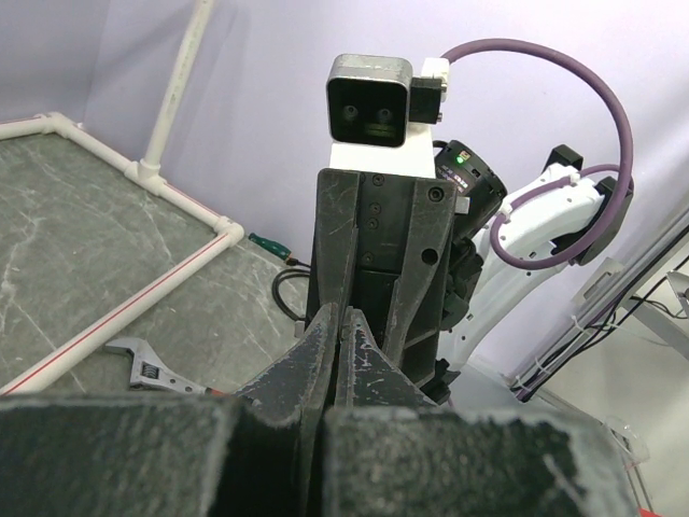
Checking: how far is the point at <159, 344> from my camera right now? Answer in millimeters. 588 mm
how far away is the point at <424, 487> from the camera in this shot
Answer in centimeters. 3.1 cm
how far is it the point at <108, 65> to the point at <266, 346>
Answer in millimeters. 624 mm
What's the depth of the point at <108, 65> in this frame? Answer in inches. 34.7 in
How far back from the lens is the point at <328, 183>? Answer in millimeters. 233 mm
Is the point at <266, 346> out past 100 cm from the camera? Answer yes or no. no
